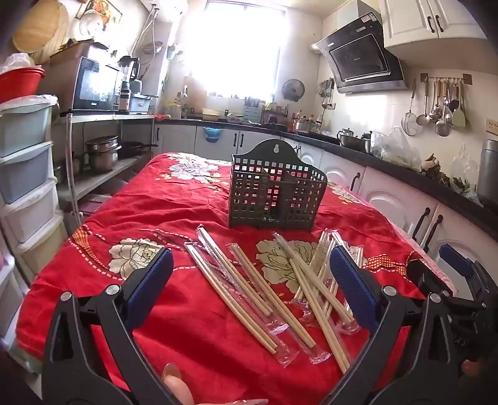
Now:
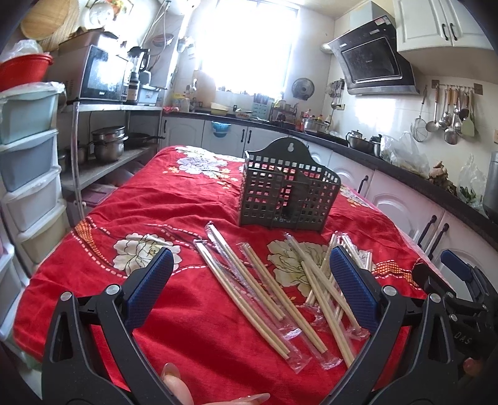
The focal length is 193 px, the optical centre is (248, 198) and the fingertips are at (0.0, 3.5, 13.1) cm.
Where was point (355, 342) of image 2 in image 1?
[345, 336]
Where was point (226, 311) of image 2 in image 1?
[214, 308]
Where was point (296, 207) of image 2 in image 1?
[284, 206]
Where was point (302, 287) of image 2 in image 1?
[290, 284]
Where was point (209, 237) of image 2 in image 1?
[199, 239]
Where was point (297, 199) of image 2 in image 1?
[284, 199]
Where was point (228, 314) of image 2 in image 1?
[216, 311]
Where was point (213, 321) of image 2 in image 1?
[201, 317]
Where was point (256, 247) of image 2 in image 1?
[245, 247]
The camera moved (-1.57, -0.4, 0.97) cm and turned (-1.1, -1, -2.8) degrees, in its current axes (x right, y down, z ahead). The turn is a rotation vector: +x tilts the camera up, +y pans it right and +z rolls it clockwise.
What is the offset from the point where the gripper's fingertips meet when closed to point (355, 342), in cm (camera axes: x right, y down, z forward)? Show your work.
In image 1: (345, 336)
Lens distortion: too large to triangulate
Depth ≈ 14.1 cm
Right of the camera ≈ 11.7 cm
Down from the camera ≈ 15.7 cm
Offset = (right, down, depth) - fingertips = (11.7, 15.7, 14.1) - (0.0, 3.5, 13.1) = (11.7, 12.2, 1.0) cm
Between the fingers? no
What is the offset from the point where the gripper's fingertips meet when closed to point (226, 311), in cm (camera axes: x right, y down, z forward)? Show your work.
In image 1: (214, 308)
Lens distortion: too large to triangulate
Depth ≈ 16.7 cm
Right of the camera ≈ -2.2 cm
Down from the camera ≈ 11.2 cm
Offset = (right, down, depth) - fingertips = (-2.2, 11.2, 16.7) - (0.0, 3.5, 13.1) = (-2.2, 7.7, 3.6) cm
Between the fingers? no
